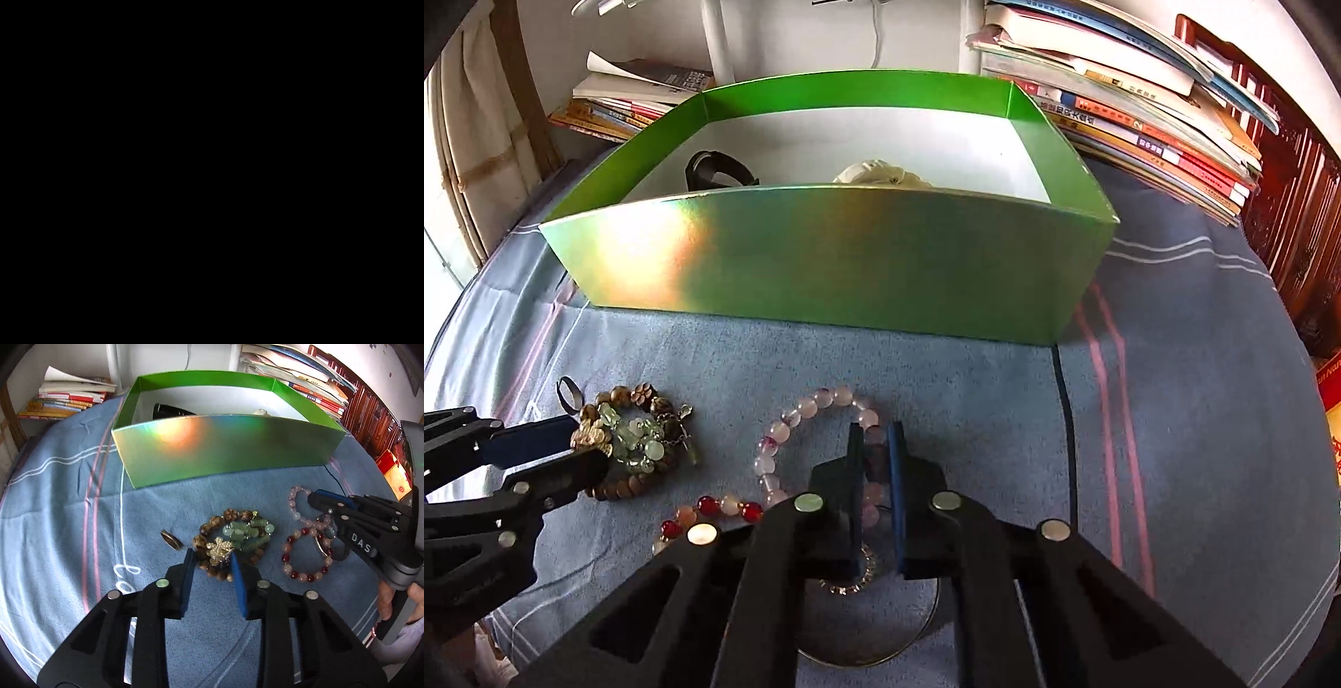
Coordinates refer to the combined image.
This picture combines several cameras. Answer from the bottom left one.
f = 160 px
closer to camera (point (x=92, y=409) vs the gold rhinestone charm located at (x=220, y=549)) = the gold rhinestone charm located at (x=220, y=549)
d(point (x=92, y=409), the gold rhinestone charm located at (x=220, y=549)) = 41.8 centimetres
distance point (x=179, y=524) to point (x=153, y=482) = 5.3 centimetres
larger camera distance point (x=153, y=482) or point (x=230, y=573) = point (x=153, y=482)
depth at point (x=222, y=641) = 9.4 centimetres
